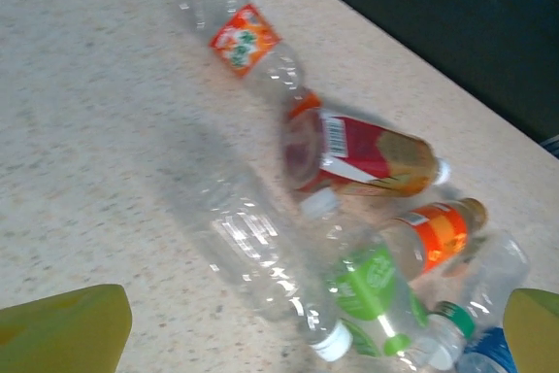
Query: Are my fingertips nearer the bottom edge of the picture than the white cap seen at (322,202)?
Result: Yes.
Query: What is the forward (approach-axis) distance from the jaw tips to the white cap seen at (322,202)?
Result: 19.9 centimetres more.
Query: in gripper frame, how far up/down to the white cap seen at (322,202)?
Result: It's 9.5 centimetres down in the gripper's frame.
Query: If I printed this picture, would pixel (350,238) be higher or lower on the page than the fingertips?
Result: In the picture, pixel (350,238) appears higher than the fingertips.
